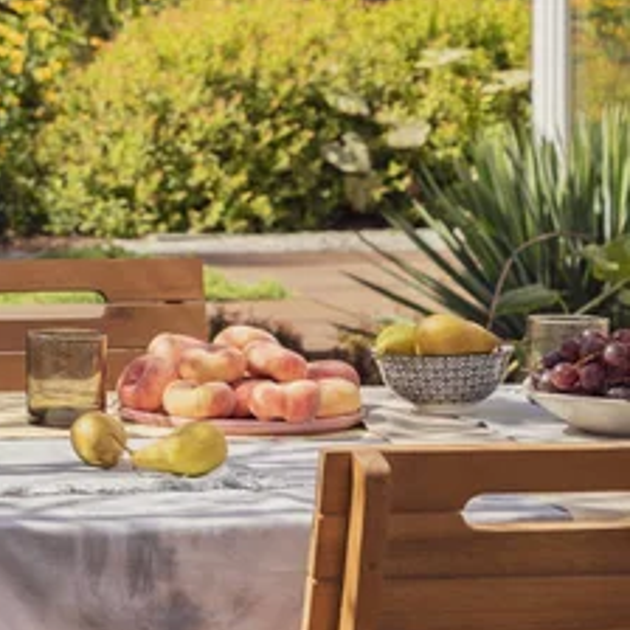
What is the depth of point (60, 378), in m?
3.977
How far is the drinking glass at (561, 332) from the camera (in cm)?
428.5
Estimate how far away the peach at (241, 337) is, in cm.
404.9
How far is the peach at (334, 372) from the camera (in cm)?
407.8
